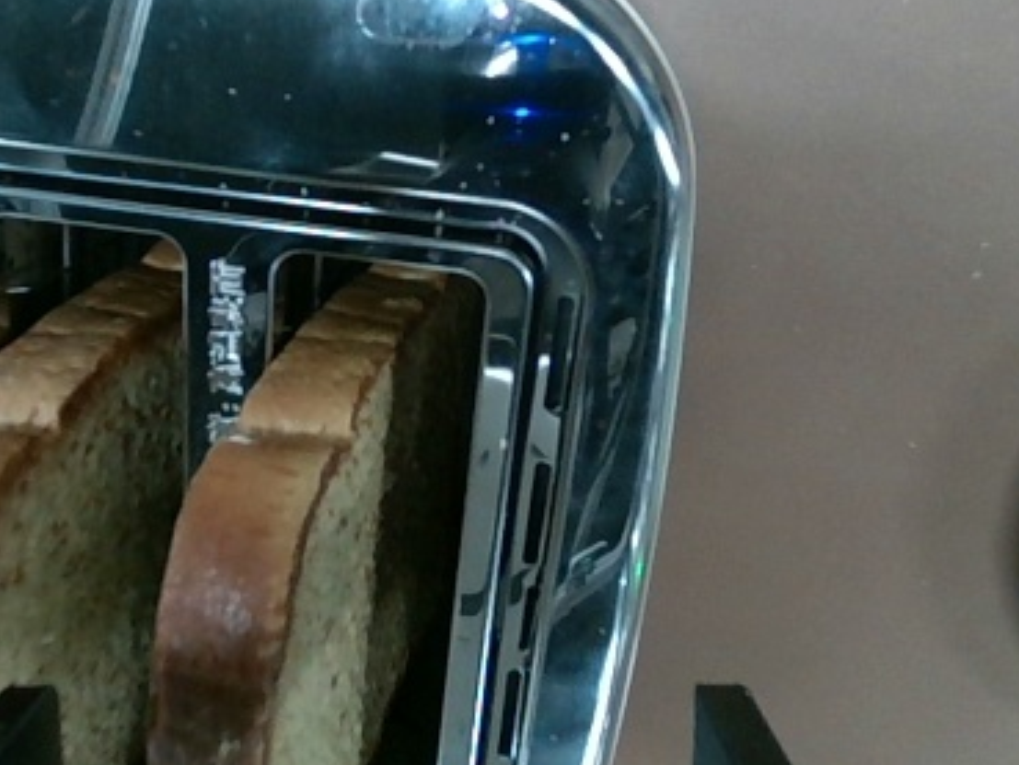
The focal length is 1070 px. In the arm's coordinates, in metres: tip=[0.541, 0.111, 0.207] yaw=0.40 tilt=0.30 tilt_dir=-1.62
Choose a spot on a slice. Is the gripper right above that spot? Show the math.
Slice: at (313, 556)
Where the gripper would land: (424, 541)
Offset right in the picture ≈ -0.009 m
Offset up in the picture ≈ 0.025 m
Picture right, in the arm's axes = (cos(yaw), sin(yaw)) = (cos(0.40), sin(0.40)) = (0.921, 0.389)
Picture up, in the arm's axes = (-sin(yaw), cos(yaw)) = (-0.389, 0.921)
Move = offset right × picture right + offset up × picture up = -0.009 × (0.921, 0.389) + 0.025 × (-0.389, 0.921) = (-0.018, 0.020) m
New position = tip + move = (0.541, 0.111) + (-0.018, 0.020) = (0.523, 0.131) m
Distance to move = √((-0.018)² + 0.020²) = 0.027 m
Lined up (within 0.02 m)? 0.027 ≥ 0.02, so no
